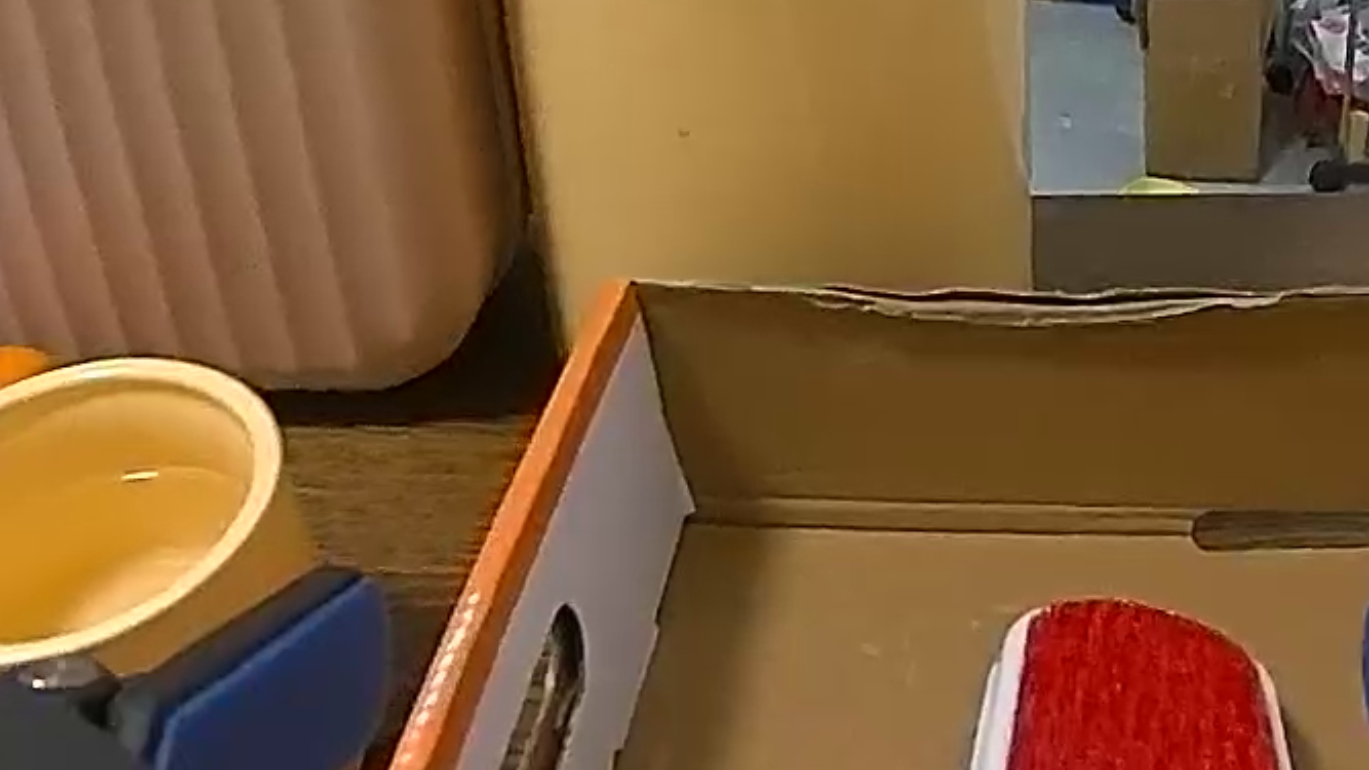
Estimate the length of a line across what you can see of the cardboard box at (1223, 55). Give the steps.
Actual span ~ 17.1 cm
Edge pixels: (1144, 55), (1269, 55)
Apparent span = 1269 - 1144 = 125 px
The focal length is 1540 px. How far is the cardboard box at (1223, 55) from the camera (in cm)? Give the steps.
Depth = focal length * actual span / apparent span = 1540 * 17.1 / 125 = 210.7 cm
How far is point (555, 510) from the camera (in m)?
0.28
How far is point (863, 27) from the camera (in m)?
0.36
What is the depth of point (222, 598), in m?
0.25
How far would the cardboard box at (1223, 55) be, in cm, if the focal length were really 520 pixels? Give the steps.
Depth = focal length * actual span / apparent span = 520 * 17.1 / 125 = 71.1 cm
